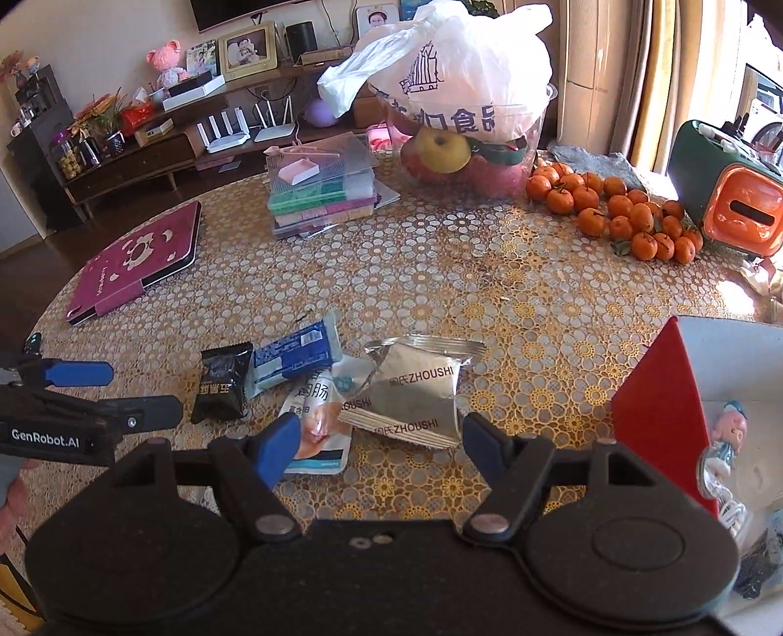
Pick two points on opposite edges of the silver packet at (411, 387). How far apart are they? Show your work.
Physical size ~ 6.5 cm
Edges: (397, 438), (423, 349)
Size in the image = sqrt((423 - 397)**2 + (438 - 349)**2) = 93 px
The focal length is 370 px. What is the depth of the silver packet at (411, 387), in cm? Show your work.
Distance from the camera = focal length * physical size / size in the image = 370 * 6.5 / 93 = 25.9 cm
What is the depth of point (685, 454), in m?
0.139
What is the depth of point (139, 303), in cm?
41.2
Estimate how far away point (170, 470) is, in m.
0.069
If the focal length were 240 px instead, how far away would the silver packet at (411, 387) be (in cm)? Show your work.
Distance from the camera = focal length * physical size / size in the image = 240 * 6.5 / 93 = 16.8 cm
